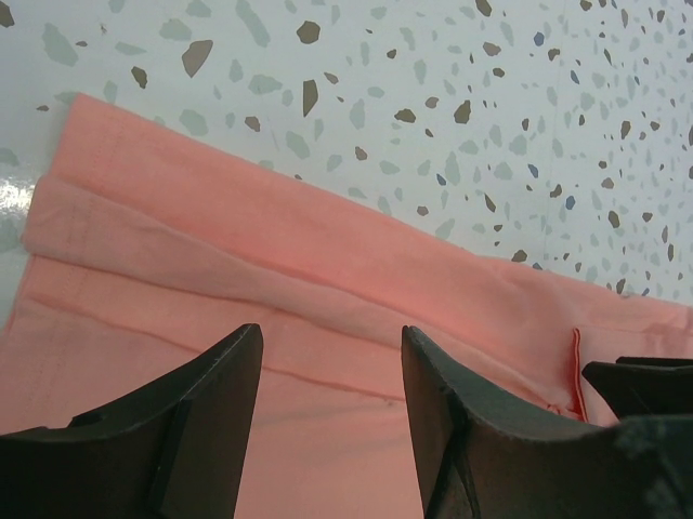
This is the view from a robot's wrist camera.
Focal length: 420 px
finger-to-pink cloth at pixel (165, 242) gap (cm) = 14
